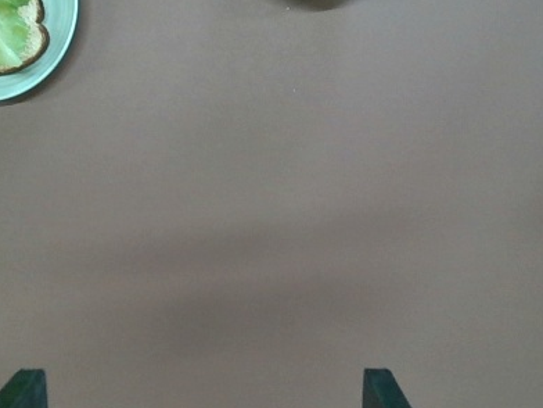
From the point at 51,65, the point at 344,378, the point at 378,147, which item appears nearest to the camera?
the point at 51,65

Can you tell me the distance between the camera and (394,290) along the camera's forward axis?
1.921 ft

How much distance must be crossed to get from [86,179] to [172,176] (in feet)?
0.30

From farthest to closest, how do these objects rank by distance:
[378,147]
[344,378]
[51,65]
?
[344,378] > [378,147] > [51,65]

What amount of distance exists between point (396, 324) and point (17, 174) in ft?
1.42

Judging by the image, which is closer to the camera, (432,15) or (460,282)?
(432,15)

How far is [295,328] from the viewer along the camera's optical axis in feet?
1.92

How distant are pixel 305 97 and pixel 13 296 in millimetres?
376

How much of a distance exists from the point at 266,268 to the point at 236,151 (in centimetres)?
12.7

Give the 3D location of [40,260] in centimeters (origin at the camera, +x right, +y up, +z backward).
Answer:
(-24.6, -6.0, -56.1)

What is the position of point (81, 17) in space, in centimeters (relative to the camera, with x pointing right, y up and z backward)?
(-19.4, 18.9, -52.5)

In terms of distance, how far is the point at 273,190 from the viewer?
1.843ft

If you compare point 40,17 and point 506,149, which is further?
point 506,149

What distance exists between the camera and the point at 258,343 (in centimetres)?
58.7

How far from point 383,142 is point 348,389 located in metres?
0.27

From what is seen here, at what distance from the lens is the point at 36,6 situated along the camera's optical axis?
1.676 ft

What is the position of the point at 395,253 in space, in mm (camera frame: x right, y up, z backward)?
(130, -51, -579)

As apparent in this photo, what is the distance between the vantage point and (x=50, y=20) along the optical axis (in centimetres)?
51.9

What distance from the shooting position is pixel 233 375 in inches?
23.28

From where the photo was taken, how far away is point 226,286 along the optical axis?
1.886 ft

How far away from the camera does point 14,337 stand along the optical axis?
573mm

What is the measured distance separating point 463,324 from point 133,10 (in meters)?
0.48
